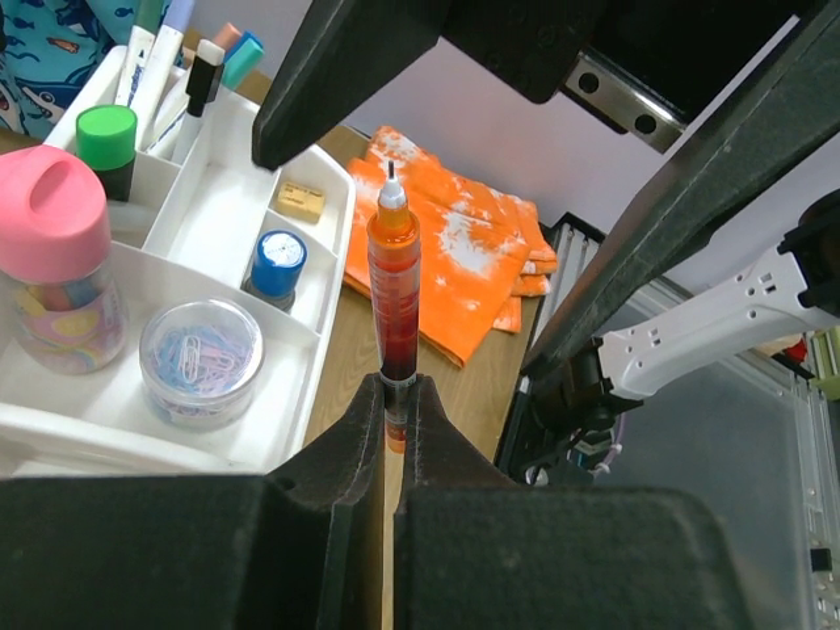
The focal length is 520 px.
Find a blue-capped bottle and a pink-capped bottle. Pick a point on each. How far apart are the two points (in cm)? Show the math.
Blue-capped bottle: pixel (281, 250), depth ≈ 28.7 cm
Pink-capped bottle: pixel (59, 288), depth ≈ 20.6 cm
Gap across the image ≈ 7.3 cm
Depth gap = 28.7 - 20.6 = 8.1 cm
Straight-line distance = √(gap across the image² + depth gap²) = √(7.3² + 8.1²) = 10.9 cm
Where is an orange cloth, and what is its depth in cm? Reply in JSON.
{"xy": [470, 263], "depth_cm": 67.6}
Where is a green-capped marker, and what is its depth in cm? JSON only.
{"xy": [106, 127], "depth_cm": 23.4}
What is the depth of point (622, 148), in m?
0.73
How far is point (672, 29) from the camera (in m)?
0.13
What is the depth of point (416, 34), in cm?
13.3
